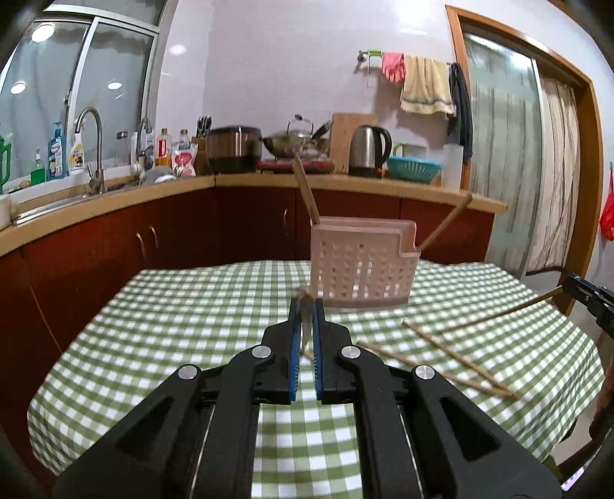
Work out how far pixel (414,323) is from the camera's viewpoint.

Around 35.4 cm.

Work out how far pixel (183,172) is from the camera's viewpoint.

Around 101.2 cm.

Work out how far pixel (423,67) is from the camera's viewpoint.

Around 87.4 cm.

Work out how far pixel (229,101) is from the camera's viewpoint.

Around 131.9 cm.

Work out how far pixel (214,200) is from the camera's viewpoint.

Around 92.2 cm.

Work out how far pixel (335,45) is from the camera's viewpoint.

Around 102.9 cm.

